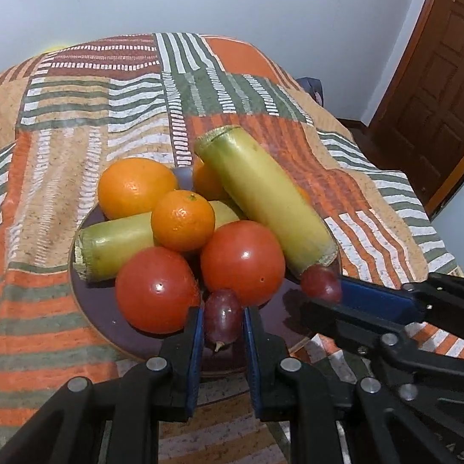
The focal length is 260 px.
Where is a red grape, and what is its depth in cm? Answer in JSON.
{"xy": [223, 316], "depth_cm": 11.4}
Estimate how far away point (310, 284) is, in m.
0.129
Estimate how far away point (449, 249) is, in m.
0.914
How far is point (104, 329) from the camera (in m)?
0.127
